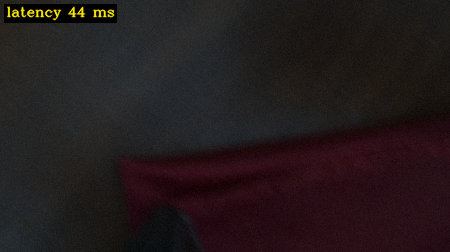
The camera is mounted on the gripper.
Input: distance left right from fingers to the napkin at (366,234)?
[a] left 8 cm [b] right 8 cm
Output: [b]
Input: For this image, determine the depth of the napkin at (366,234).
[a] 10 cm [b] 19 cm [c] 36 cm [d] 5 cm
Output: [b]
